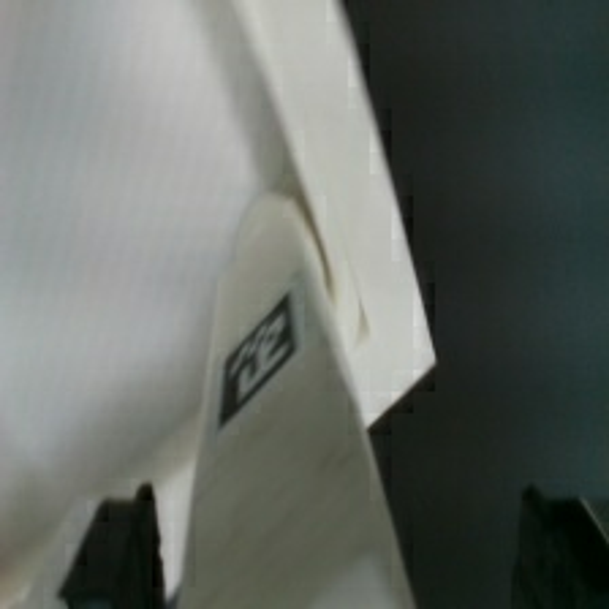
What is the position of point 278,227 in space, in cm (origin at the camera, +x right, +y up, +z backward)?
(-1.1, 1.5, -15.2)

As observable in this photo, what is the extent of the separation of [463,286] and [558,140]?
2.12 inches

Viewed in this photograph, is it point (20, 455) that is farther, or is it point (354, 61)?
point (20, 455)

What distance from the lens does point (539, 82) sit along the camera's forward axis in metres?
0.184

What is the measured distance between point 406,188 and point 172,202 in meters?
0.097

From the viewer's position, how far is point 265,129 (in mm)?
170

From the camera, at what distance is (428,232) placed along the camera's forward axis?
0.190 metres

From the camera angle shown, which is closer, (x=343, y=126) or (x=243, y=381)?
(x=243, y=381)

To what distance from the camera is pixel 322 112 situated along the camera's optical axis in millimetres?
147

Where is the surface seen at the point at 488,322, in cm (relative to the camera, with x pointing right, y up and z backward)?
(8.4, -0.6, -20.2)

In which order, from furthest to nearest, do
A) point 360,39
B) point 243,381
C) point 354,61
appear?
1. point 360,39
2. point 354,61
3. point 243,381

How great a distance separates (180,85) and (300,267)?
0.073 m

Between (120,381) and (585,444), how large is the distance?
228mm

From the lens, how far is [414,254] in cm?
19.1

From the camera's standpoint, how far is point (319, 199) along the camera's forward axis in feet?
0.503

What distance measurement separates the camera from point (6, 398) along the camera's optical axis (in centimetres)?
17.7

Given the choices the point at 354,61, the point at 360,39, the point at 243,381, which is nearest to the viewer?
the point at 243,381

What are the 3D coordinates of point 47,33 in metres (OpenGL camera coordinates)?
(-0.094, 0.054, -0.154)

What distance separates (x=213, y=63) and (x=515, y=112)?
0.415 ft

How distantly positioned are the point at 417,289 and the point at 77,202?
5.21 inches

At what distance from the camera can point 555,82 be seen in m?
0.185

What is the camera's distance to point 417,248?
7.52 inches

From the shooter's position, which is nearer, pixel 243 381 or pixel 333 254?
pixel 243 381
